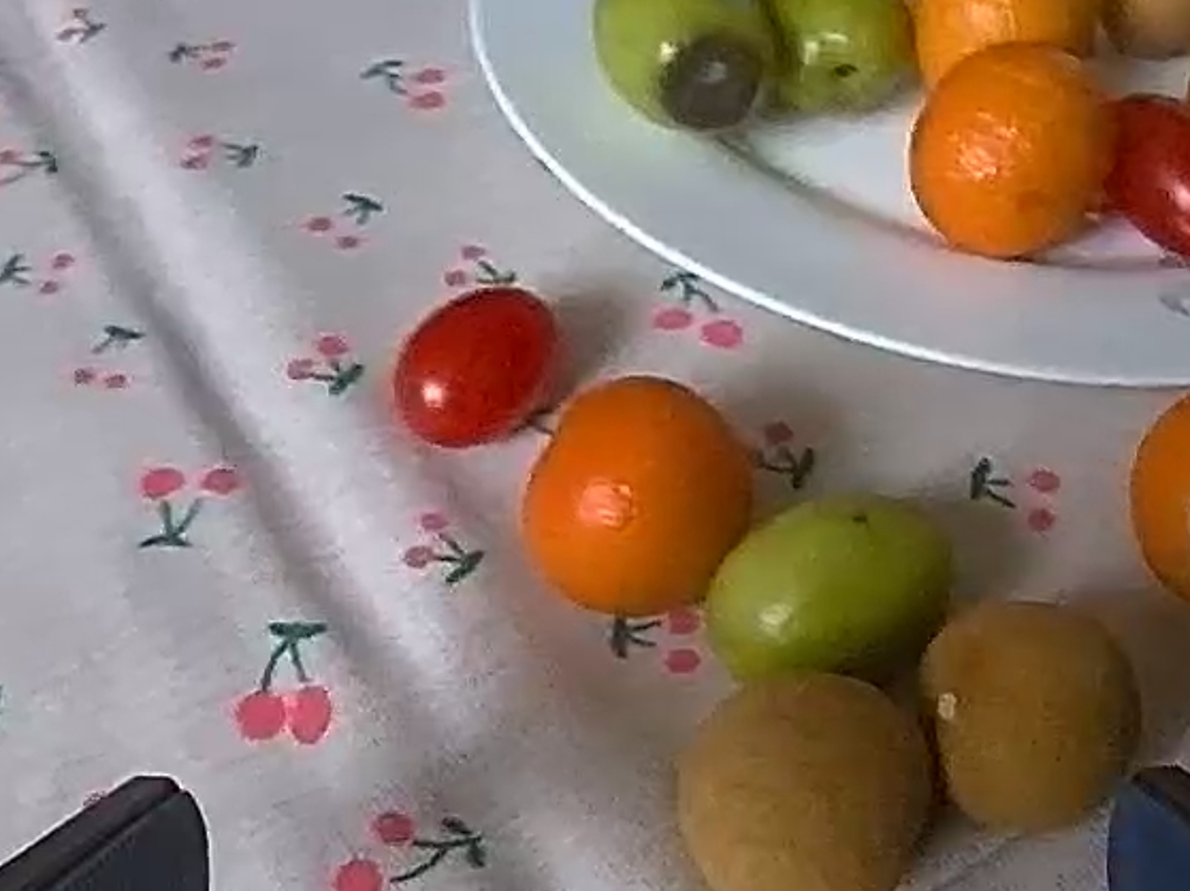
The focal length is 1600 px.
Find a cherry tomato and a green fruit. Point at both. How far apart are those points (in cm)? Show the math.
Cherry tomato: at (474, 363), depth ≈ 21.6 cm
Green fruit: at (830, 587), depth ≈ 18.2 cm
Offset across the image ≈ 5.2 cm
Depth offset = 21.6 - 18.2 = 3.4 cm
Distance = √(offset across the image² + depth offset²) = √(5.2² + 3.4²) = 6.2 cm
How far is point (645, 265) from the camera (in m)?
0.25
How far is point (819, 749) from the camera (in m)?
0.16
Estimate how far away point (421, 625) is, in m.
0.20
